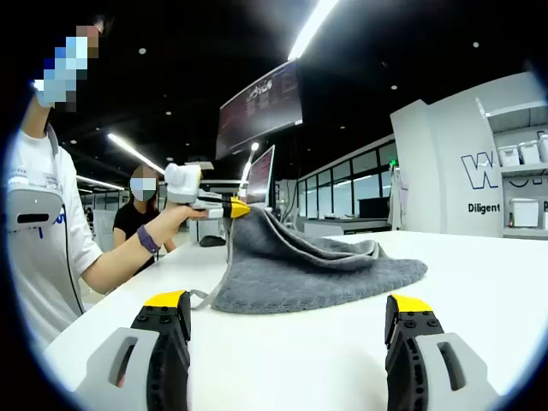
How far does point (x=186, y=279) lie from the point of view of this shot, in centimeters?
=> Around 26.8 cm.
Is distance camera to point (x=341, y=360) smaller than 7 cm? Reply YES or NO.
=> NO.
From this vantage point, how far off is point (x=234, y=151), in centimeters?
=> I'd say 85.2 cm.
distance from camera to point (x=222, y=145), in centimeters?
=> 91.5 cm or so.
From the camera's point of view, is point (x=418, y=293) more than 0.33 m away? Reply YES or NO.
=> NO.
